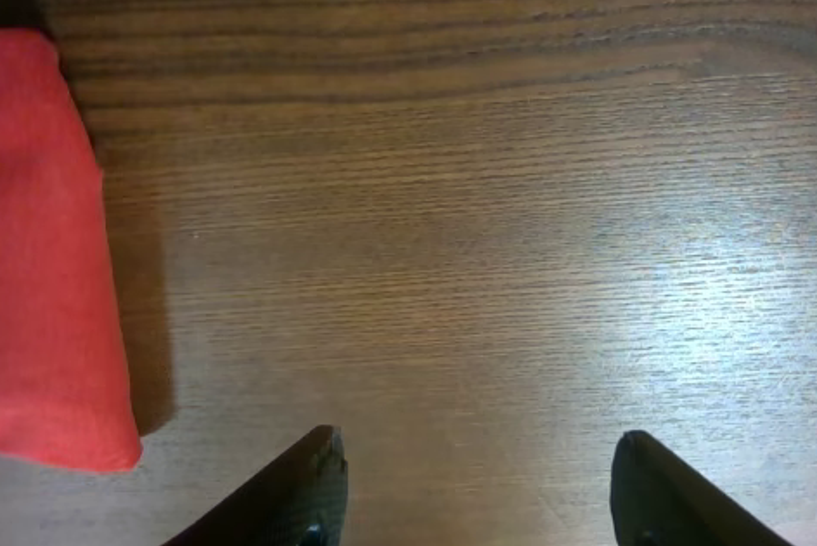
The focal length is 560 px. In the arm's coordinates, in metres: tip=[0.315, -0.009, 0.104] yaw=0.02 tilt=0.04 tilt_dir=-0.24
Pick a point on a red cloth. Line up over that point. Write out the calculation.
Red cloth: pixel (26, 354)
Where the gripper would land: (468, 211)
Offset right in the picture ~ -0.149 m
Offset up in the picture ~ -0.039 m
Picture right, in the arm's axes = (cos(yaw), sin(yaw)) = (cos(0.02), sin(0.02)) = (1.000, 0.020)
Picture up, in the arm's axes = (-sin(yaw), cos(yaw)) = (-0.020, 1.000)
Move = offset right * picture right + offset up * picture up = -0.149 * (1.000, 0.020) + (-0.039) * (-0.020, 1.000) = (-0.148, -0.042) m
Goal = tip + move = (0.315, -0.009) + (-0.148, -0.042) = (0.167, -0.051) m
Distance to move = sqrt((-0.148)**2 + (-0.042)**2) = 0.154 m
Lined up before the move (within 0.02 m)? 0.154 >= 0.02, so no
